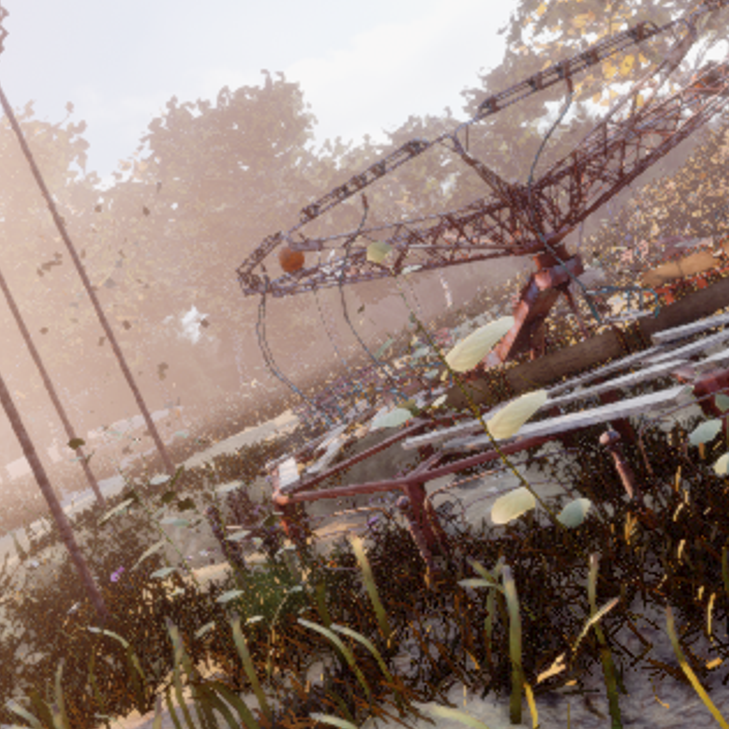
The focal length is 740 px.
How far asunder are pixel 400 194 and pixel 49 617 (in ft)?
225

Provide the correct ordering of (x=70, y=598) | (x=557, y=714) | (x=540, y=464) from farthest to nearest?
(x=70, y=598), (x=540, y=464), (x=557, y=714)

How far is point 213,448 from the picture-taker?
27854 millimetres

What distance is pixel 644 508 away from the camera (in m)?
6.20

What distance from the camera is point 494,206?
12619 mm

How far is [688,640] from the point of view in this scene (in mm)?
5122

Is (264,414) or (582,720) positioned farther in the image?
(264,414)

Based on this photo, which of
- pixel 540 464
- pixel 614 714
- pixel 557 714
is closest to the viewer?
pixel 614 714

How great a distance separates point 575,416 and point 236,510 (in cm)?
807

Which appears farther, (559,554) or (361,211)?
(361,211)

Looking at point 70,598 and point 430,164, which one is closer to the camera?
point 70,598

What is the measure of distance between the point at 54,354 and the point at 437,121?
45659 mm

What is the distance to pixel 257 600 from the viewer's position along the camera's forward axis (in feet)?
29.7

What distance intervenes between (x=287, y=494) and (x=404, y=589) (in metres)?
3.03

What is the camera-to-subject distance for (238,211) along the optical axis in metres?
73.3

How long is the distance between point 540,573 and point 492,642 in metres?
0.68

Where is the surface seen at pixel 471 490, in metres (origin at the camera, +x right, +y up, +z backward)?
(1.36, -1.64, -9.83)

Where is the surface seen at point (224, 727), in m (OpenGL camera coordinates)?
(-1.19, -3.04, -6.14)

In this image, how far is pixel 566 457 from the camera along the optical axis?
379 inches

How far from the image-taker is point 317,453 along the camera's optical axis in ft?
44.5

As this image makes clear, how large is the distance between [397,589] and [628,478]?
8.16ft

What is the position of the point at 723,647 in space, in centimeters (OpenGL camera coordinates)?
(212, -169, -461)

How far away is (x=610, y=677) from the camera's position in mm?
4282
